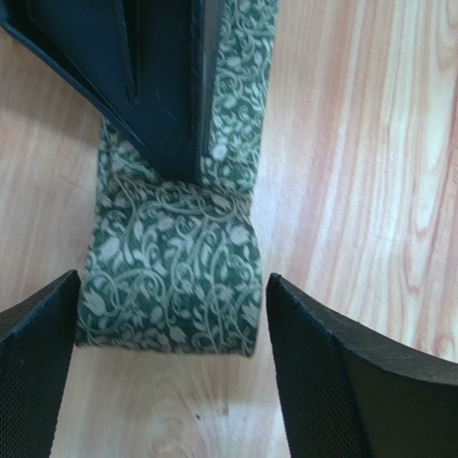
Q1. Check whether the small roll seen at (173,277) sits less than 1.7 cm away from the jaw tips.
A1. Nope

